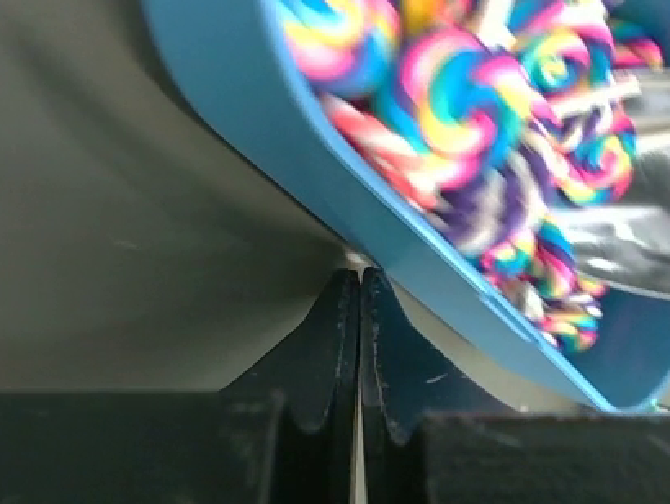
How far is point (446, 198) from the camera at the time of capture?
0.12 m

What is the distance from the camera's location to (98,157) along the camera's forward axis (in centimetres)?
11.0

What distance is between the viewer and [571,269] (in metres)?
0.16

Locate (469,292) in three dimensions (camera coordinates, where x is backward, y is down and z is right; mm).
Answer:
(-113, 7, 24)

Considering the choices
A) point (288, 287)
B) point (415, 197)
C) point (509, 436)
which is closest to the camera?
point (509, 436)

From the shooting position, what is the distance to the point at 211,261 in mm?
130

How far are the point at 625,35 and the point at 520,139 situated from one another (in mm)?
69

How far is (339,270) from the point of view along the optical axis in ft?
0.47

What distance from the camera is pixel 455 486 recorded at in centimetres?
3.2

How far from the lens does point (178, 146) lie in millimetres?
119

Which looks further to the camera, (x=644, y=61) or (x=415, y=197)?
(x=644, y=61)

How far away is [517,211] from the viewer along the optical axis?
12.5 centimetres

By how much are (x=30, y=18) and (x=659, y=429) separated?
10.2 centimetres

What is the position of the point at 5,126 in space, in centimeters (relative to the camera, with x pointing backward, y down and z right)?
(-10.0, -2.0, -5.1)

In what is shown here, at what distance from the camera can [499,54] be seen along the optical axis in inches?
4.42

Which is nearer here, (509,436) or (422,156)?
(509,436)

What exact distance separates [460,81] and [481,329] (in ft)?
0.18

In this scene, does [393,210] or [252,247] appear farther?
[252,247]

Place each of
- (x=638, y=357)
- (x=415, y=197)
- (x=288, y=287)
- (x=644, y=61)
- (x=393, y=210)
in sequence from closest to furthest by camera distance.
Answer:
(x=393, y=210)
(x=415, y=197)
(x=288, y=287)
(x=644, y=61)
(x=638, y=357)

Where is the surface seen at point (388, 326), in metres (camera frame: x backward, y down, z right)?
(-0.107, 0.012, 0.009)

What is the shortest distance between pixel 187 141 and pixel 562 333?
0.374ft

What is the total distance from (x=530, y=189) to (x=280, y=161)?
0.05m

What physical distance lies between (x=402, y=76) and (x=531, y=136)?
0.04m
